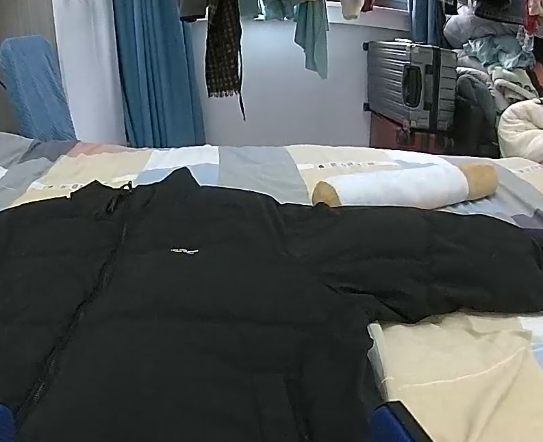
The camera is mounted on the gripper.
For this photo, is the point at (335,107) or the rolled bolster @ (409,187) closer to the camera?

the rolled bolster @ (409,187)

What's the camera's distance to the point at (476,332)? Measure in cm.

about 42.8 cm

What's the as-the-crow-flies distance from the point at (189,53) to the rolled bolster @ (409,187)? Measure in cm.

about 182.0 cm

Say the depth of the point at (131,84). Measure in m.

about 2.144 m

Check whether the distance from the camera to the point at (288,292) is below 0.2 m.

nope

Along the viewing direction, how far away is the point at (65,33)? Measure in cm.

about 140.9 cm

